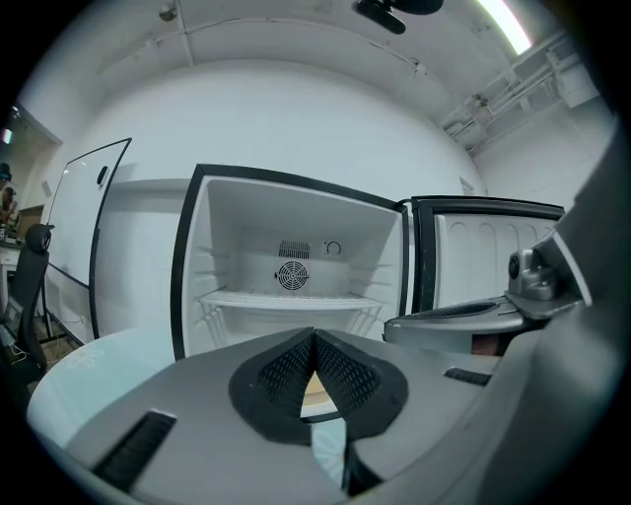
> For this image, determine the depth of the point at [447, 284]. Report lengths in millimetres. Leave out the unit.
209
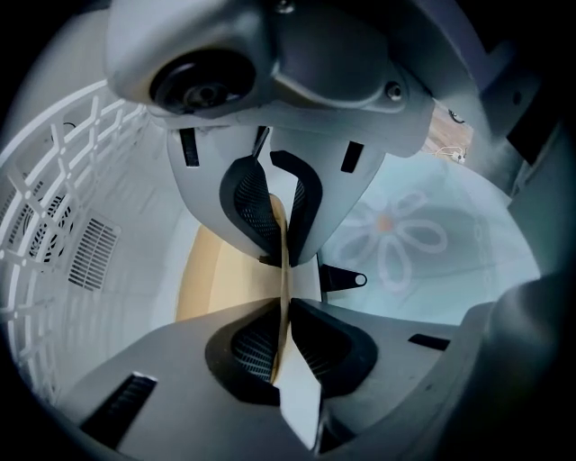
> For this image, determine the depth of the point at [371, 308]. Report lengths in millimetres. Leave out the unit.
116
